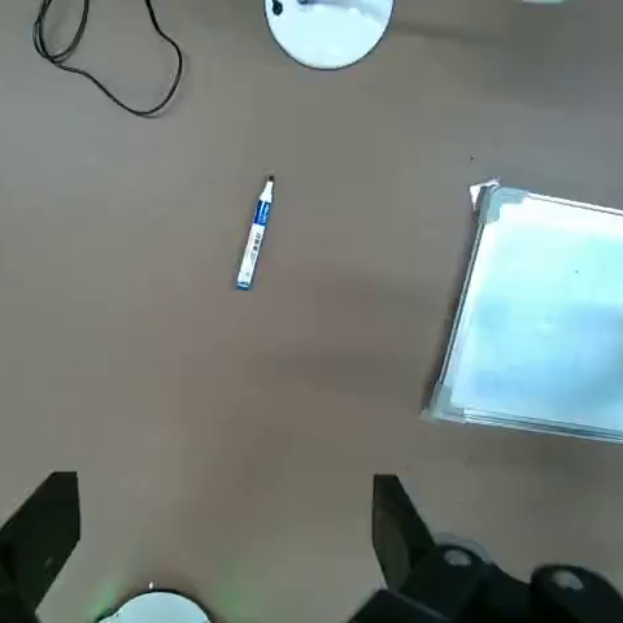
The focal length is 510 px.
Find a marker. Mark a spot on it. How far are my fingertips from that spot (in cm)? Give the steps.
Where the fingertips would meet: pixel (228, 482), depth ≈ 15.6 cm
Marker: pixel (253, 234), depth ≈ 59.0 cm
Ahead = object depth - fingertip depth = 59.0 - 15.6 = 43.4 cm
Right of the fingertips ≈ 0.6 cm
Down from the fingertips ≈ -14.9 cm
Distance = sqrt(ahead^2 + right^2 + down^2) = sqrt(43.4^2 + 0.6^2 + (-14.9)^2) = 45.9 cm
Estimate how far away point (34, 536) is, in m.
0.113
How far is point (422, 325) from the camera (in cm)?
63.3
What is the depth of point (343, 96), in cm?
57.3
